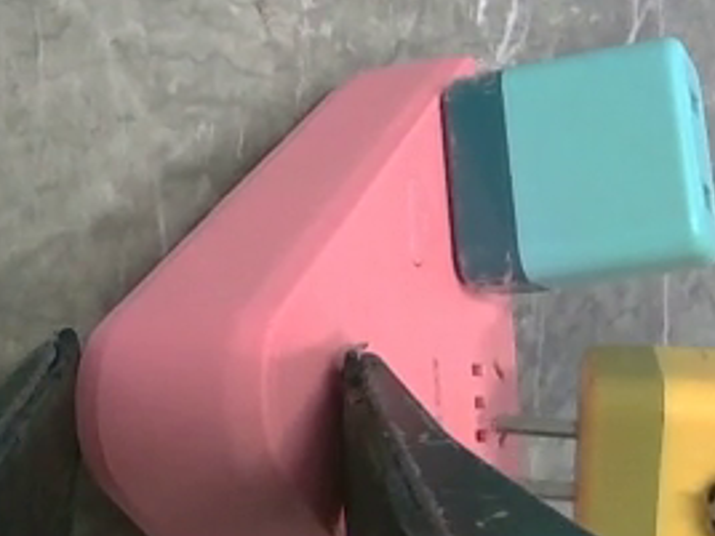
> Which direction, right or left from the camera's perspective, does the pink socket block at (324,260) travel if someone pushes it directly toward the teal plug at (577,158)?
right
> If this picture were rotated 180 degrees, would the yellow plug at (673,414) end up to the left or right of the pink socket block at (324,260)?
left
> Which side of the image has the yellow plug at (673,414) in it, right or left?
right
